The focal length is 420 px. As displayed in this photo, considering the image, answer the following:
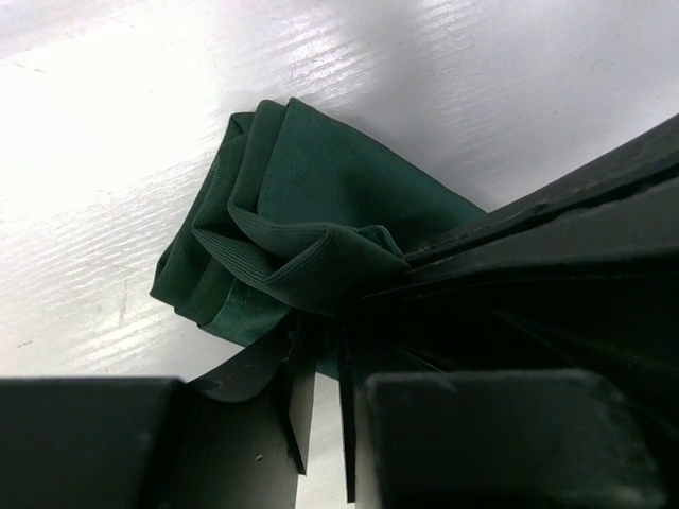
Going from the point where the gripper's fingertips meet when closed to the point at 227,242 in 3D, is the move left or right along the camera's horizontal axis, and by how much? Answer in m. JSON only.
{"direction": "left", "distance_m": 0.026}

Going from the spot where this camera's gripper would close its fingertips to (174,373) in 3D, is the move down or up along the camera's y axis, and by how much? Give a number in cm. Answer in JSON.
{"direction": "down", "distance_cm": 2.6}

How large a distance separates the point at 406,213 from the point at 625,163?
79mm

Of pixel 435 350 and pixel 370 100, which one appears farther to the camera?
pixel 370 100

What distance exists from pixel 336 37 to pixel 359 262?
0.262 ft

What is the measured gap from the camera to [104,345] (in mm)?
144

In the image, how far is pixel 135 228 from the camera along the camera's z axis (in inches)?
5.29

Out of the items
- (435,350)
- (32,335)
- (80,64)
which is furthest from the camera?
(32,335)

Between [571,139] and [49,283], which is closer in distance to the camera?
[49,283]

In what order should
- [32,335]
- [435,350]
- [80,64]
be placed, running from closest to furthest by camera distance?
[435,350] → [80,64] → [32,335]

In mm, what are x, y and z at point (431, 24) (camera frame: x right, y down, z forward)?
(29, -76, 132)

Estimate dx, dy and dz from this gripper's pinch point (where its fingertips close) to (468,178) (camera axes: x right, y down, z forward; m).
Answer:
(0.052, -0.046, 0.002)

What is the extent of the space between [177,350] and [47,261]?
2.01 inches

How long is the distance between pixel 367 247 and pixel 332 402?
0.338 feet

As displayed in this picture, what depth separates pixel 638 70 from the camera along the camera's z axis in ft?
0.496

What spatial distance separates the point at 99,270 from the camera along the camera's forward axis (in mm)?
136

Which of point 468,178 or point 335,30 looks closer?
point 335,30

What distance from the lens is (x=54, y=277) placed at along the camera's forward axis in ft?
0.440

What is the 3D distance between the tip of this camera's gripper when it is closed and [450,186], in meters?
0.063

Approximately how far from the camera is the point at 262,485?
72mm

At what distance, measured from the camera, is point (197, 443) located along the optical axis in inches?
1.79

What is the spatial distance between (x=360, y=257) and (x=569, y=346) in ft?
0.139

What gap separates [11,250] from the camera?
12.9 cm

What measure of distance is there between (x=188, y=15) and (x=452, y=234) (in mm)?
100

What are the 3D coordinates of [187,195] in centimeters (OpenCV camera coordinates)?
(-5.0, -2.1, 13.4)

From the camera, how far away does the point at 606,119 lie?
15.5cm

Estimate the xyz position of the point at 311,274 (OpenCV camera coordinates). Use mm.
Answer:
(-7, 3, 92)
